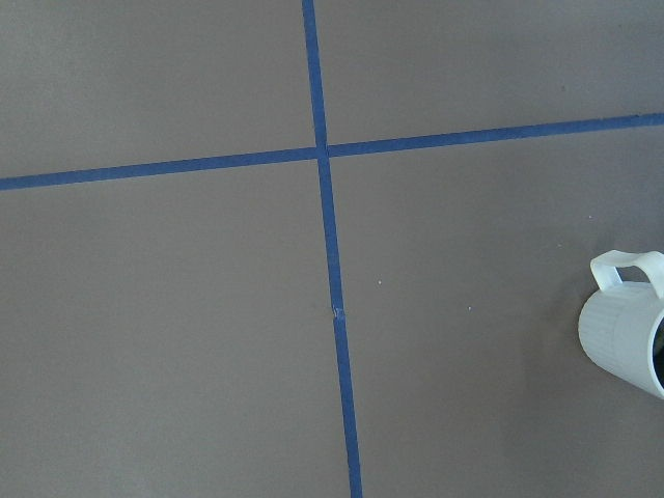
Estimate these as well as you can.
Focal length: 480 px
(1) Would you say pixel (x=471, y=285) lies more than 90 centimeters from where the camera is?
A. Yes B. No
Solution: B. No
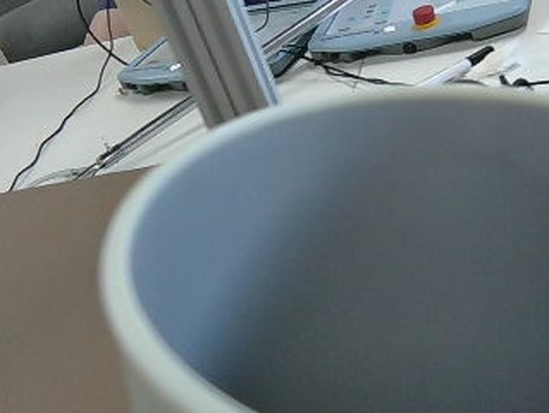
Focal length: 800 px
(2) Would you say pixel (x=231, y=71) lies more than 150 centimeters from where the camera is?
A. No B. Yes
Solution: A. No
